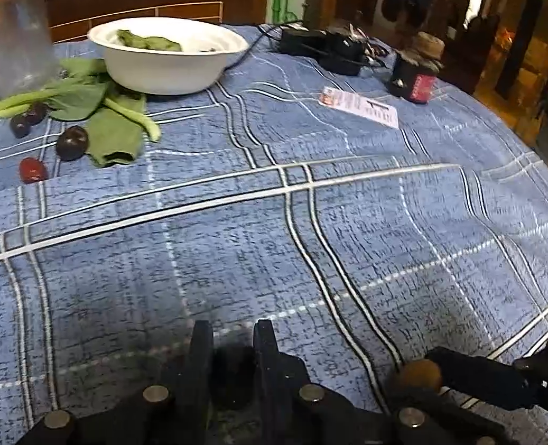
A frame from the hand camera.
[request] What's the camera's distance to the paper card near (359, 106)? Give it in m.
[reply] 0.322
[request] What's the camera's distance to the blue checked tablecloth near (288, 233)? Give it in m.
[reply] 0.185
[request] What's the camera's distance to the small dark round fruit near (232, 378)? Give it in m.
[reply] 0.110
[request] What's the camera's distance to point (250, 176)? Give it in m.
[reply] 0.177
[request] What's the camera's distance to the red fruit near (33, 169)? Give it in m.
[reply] 0.178
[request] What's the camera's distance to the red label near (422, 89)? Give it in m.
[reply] 0.354
